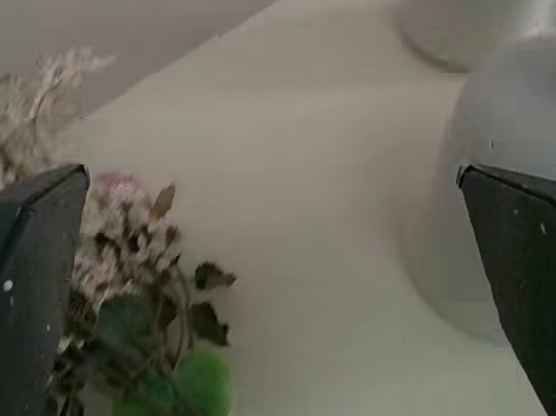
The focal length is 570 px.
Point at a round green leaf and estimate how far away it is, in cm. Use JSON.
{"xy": [200, 376], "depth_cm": 20.9}
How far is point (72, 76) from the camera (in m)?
0.24
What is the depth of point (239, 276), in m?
0.26
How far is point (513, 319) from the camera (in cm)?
8.8
